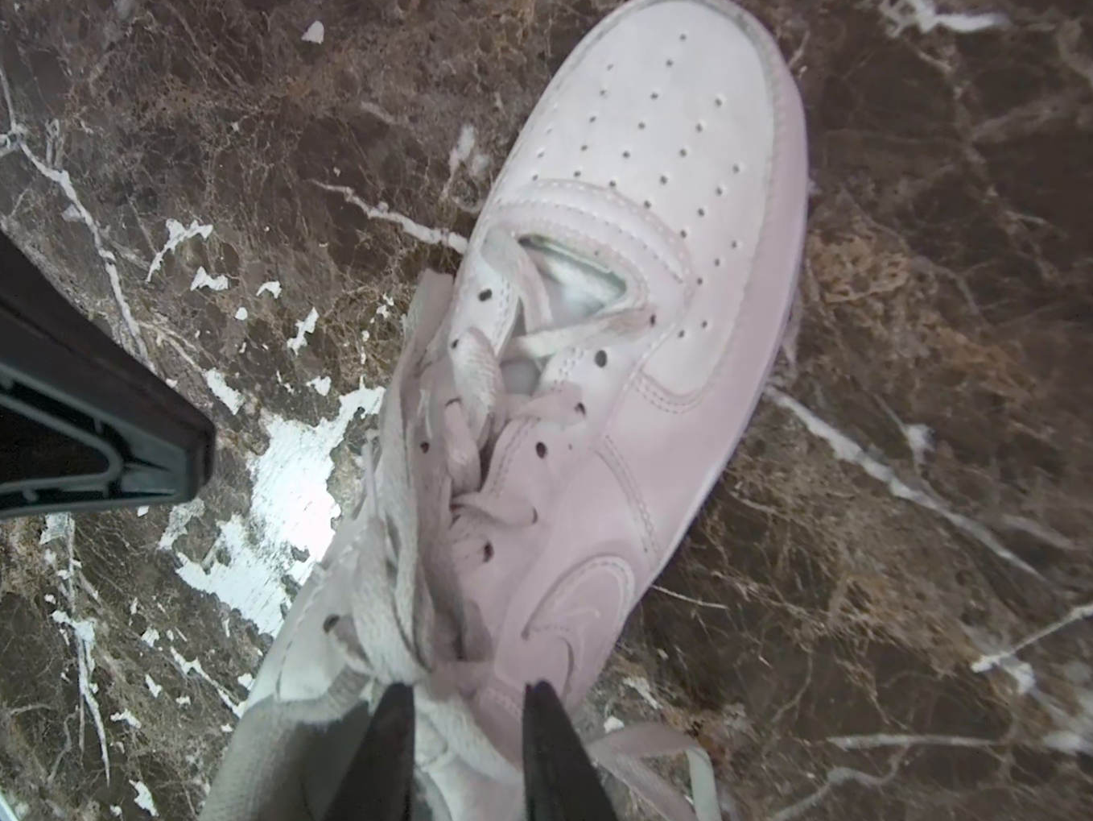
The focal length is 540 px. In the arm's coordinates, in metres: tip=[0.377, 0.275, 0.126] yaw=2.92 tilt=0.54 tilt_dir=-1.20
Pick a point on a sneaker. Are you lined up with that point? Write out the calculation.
Sneaker: at (585, 364)
Spot straight below the gripper: (484, 672)
Offset right in the image ≈ 0.016 m
Offset up in the image ≈ 0.059 m
Image right, in the arm's axes = (cos(yaw), sin(yaw)) = (cos(2.92), sin(2.92)) = (-0.976, 0.220)
Image up, in the arm's axes = (-sin(yaw), cos(yaw)) = (-0.220, -0.976)
Move = offset right * image right + offset up * image up = 0.016 * (-0.976, 0.220) + 0.059 * (-0.220, -0.976) = (-0.029, -0.054) m
New position = tip + move = (0.377, 0.275) + (-0.029, -0.054) = (0.348, 0.221) m
Length of the move = sqrt((-0.029)^2 + (-0.054)^2) = 0.061 m
Lined up (within 0.02 m)? 0.061 >= 0.02, so no
